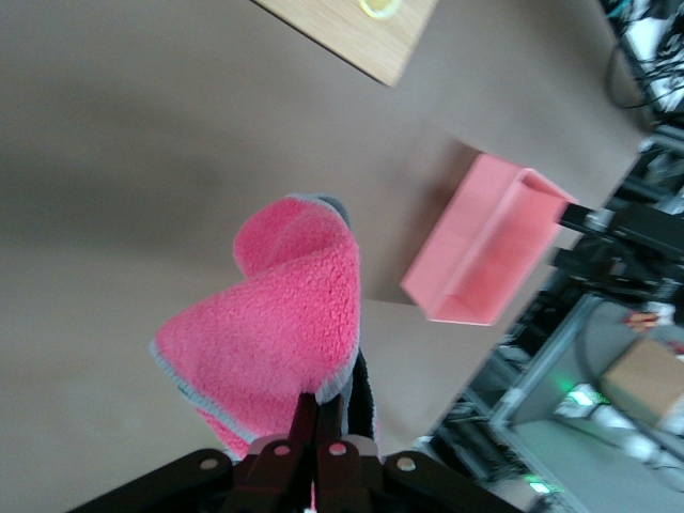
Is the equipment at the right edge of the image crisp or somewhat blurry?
Somewhat blurry
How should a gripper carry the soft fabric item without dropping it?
Pinch a gathered fold firmly and lift it slowly so it doesn't slip out.
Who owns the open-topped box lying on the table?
The photo can't tell
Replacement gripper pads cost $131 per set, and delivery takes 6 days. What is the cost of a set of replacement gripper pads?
$131 per set
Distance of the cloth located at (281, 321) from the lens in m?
~0.159 m
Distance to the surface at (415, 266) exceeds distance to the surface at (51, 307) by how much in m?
~0.325 m
